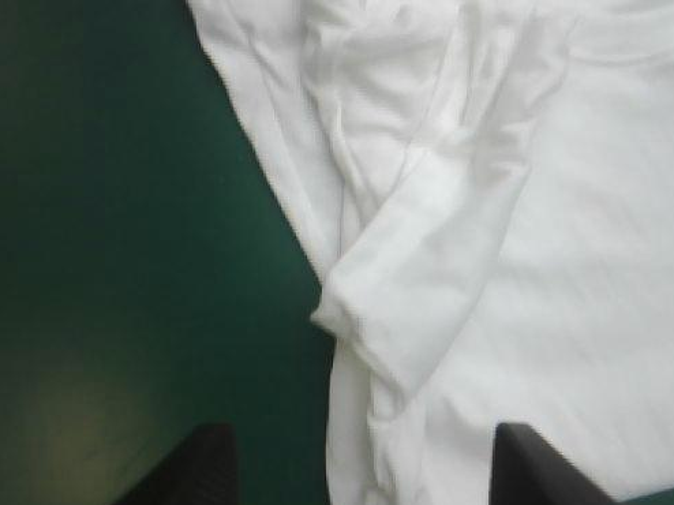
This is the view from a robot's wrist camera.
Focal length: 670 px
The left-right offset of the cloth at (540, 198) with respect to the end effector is 7.9 centimeters right.
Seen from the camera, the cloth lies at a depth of 29.7 centimeters.
